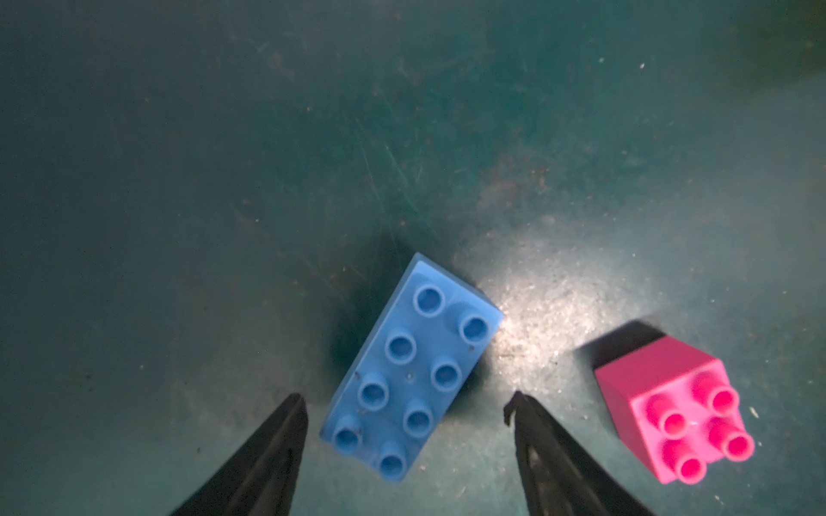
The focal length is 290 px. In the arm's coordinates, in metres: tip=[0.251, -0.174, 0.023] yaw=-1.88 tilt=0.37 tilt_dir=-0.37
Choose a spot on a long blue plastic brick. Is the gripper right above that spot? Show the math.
Long blue plastic brick: pixel (411, 366)
Where the gripper would land: (410, 415)
Offset right in the picture ≈ 0.000 m
Offset up in the picture ≈ 0.019 m
Picture right, in the arm's axes = (cos(yaw), sin(yaw)) = (cos(-1.88), sin(-1.88)) = (-0.304, -0.953)
Picture up, in the arm's axes = (-sin(yaw), cos(yaw)) = (0.953, -0.304)
Move = offset right · picture right + offset up · picture up = 0.000 · (-0.304, -0.953) + 0.019 · (0.953, -0.304) = (0.018, -0.006) m
New position = tip + move = (0.251, -0.174) + (0.018, -0.006) = (0.269, -0.180) m
Distance to move = √(0.018² + (-0.006)²) = 0.019 m
Lined up (within 0.02 m)? 0.019 < 0.02, so yes
